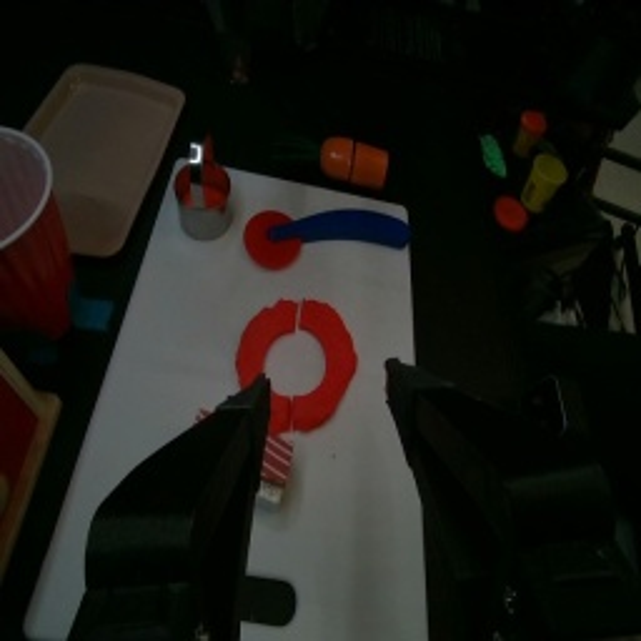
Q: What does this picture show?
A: A dark gripper reaches over a white board with a ring of red dough cut into two halves, a toy cutter with a blue handle and a round metal cutter, while a red cup, a tray, a toy carrot and small tubs sit around it on a dark surface.
Q: distance camera the small metal-handled cup at pixel (206, 191)
Use metres. Return JSON.
A: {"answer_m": 0.41}
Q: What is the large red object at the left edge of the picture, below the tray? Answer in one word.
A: Cup
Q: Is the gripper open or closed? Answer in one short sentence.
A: The gripper is open.
Q: closer one? the surface at (116, 169) / the point at pixel (276, 461)
Return JSON.
A: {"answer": "point at pixel (276, 461)"}
